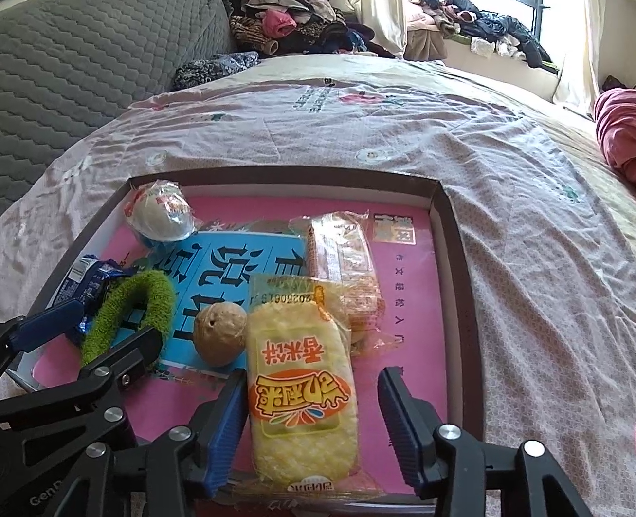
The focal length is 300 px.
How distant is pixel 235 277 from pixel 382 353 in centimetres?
10.9

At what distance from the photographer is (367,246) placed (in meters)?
0.181

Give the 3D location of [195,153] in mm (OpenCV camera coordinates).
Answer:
(-151, -136, 339)

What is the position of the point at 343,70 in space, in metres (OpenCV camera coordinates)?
(0.082, -0.631, 0.851)

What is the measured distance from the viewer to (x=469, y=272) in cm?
15.7

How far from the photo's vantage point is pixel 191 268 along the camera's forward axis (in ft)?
0.685

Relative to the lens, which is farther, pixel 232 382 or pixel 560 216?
pixel 560 216

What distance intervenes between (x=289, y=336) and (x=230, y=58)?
4.108 feet

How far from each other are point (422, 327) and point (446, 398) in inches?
1.80

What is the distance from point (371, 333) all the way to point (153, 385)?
5.21 inches

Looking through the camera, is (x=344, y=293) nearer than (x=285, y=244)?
Yes

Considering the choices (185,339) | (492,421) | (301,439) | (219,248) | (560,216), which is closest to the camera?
(301,439)

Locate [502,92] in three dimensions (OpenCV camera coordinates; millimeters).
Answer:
(646, -619, 794)

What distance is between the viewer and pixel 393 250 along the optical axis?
21.0cm

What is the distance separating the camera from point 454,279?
173mm

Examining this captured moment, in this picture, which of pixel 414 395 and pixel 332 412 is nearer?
pixel 332 412

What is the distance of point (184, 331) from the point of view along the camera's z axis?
0.171 meters

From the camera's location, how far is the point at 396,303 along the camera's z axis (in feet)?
0.588

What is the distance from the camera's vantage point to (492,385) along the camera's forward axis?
0.141 metres

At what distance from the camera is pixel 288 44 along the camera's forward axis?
1283 millimetres

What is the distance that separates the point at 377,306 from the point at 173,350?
12.4 centimetres

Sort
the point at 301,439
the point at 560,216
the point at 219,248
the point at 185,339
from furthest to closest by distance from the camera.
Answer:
the point at 560,216 > the point at 219,248 > the point at 185,339 > the point at 301,439
